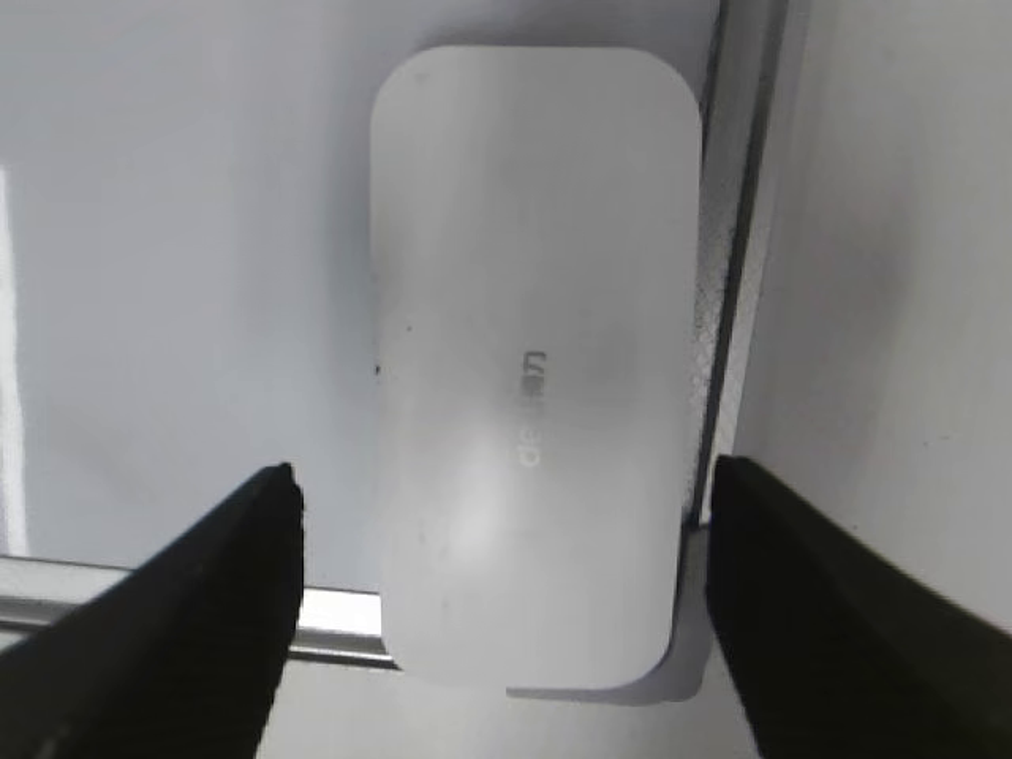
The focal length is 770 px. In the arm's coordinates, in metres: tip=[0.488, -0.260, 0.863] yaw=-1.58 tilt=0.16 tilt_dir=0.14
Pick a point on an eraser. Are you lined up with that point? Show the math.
Eraser: at (536, 364)
Going straight down, the gripper lands at: (502, 452)
Error right in the image: about 0.007 m
Error up in the image: about 0.016 m
Image right, in the arm's axes = (cos(yaw), sin(yaw)) = (cos(-1.58), sin(-1.58)) = (-0.009, -1.000)
Image up, in the arm's axes = (-sin(yaw), cos(yaw)) = (1.000, -0.009)
Move = error right * image right + error up * image up = 0.007 * (-0.009, -1.000) + 0.016 * (1.000, -0.009) = (0.016, -0.007) m
Target = tip + move = (0.488, -0.260) + (0.016, -0.007) = (0.504, -0.267) m
Length of the move = sqrt(0.016^2 + (-0.007)^2) = 0.017 m
Lined up (within 0.02 m)? 0.017 < 0.02, so yes
